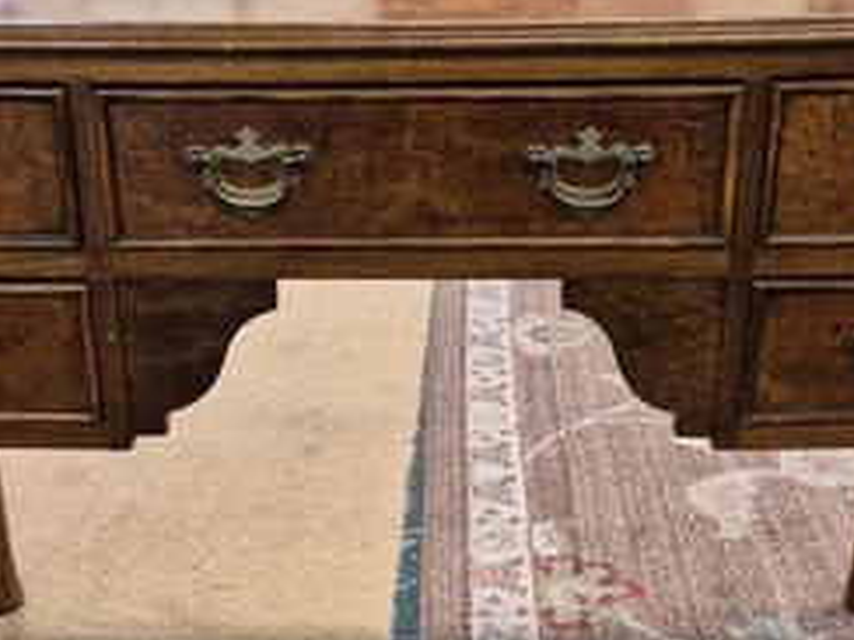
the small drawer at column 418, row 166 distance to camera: 1.72 m
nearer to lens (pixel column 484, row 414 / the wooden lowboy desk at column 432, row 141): The wooden lowboy desk at column 432, row 141
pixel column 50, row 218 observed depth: 1.74 m
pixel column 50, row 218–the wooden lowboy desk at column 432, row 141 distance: 0.30 m
